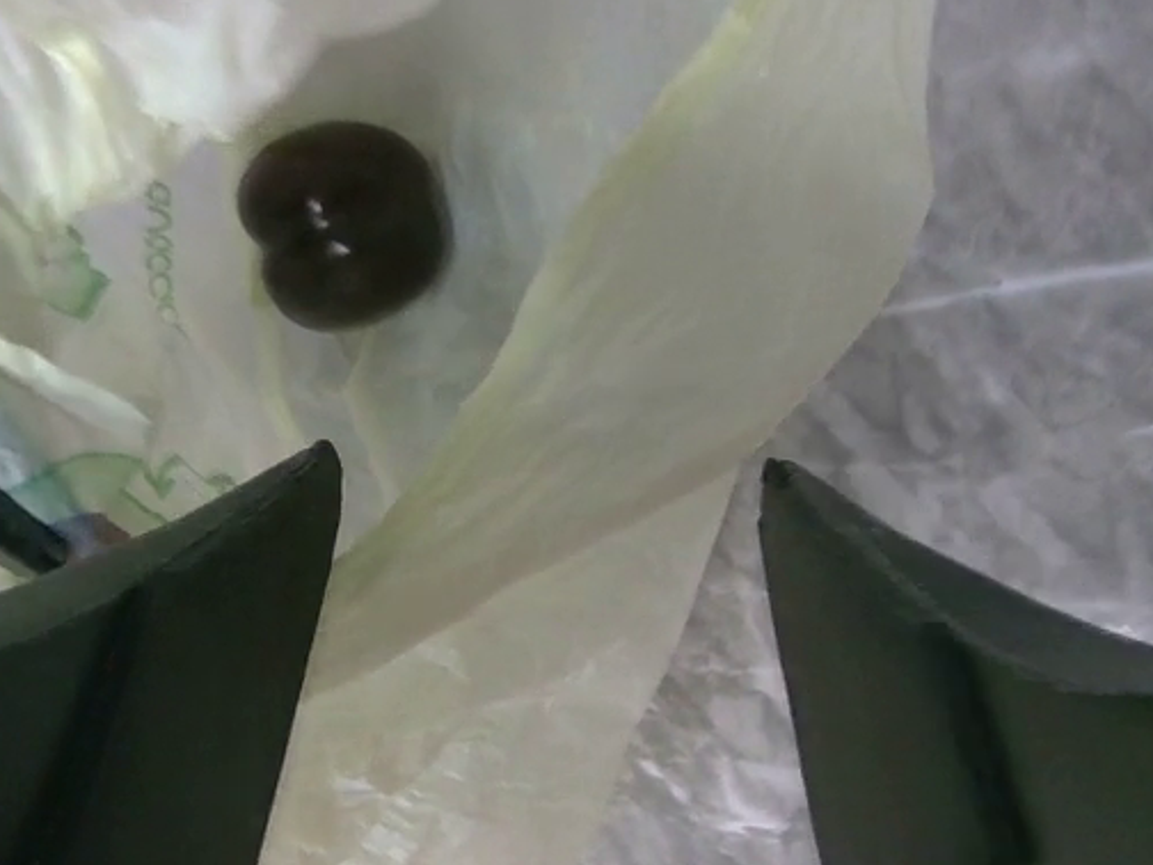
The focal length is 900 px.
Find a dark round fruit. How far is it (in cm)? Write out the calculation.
Location: (342, 225)
Edges: (313, 126), (382, 318)
Apparent span = √((382 − 313)² + (318 − 126)²) = 204 px
Physical span ≈ 6.0 cm
Depth = focal length × physical span / apparent span = 900 × 6.0 / 204 = 26.5 cm
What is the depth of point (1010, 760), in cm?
6.3
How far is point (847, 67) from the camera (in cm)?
22.9
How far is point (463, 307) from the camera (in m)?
0.298
